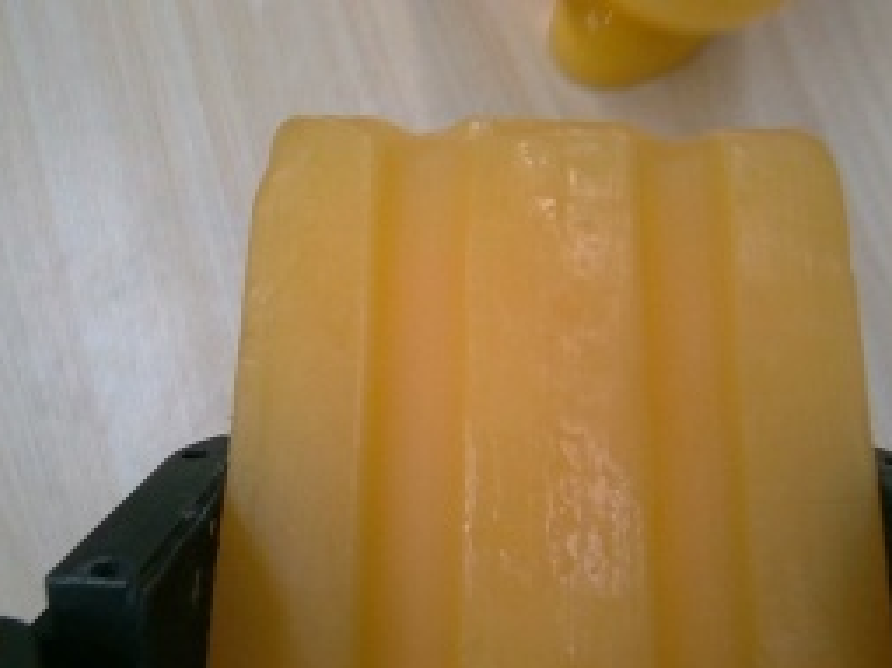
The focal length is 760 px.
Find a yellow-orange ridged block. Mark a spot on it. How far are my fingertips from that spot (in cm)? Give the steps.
Where the fingertips would meet: at (517, 463), depth: about 11.2 cm
Yellow-orange ridged block: at (554, 620), depth: about 7.0 cm
Forward = object depth - fingertip depth = 7.0 - 11.2 = -4.2 cm
Right of the fingertips: about 0.0 cm
Down from the fingertips: about 1.2 cm
Total distance = sqrt(forward^2 + right^2 + down^2) = sqrt((-4.2)^2 + 0.0^2 + 1.2^2) = 4.4 cm
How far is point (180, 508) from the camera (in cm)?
7.3
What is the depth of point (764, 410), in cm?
7.2
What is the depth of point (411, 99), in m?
0.187
